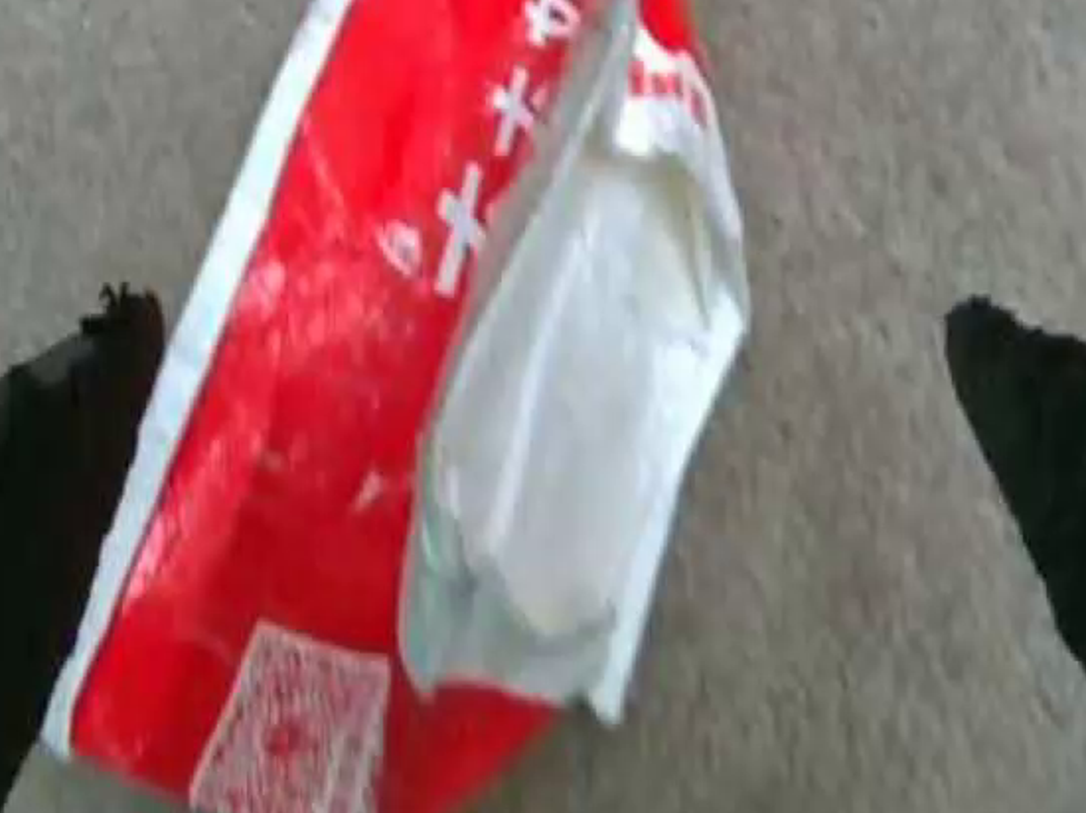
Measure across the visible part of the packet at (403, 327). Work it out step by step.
Physical size ≈ 9.9 cm
Endpoints: (205, 259), (703, 431)
Size in the image = √((703 − 205)² + (431 − 259)²) = 527 px
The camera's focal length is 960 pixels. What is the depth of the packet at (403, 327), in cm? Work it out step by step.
Distance = focal length × physical size ÷ size in the image = 960 × 9.9 ÷ 527 = 18.0 cm
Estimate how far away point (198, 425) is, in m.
0.17
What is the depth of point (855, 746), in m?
0.19
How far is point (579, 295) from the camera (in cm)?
17.6
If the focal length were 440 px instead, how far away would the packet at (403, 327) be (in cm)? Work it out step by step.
Distance = focal length × physical size ÷ size in the image = 440 × 9.9 ÷ 527 = 8.3 cm
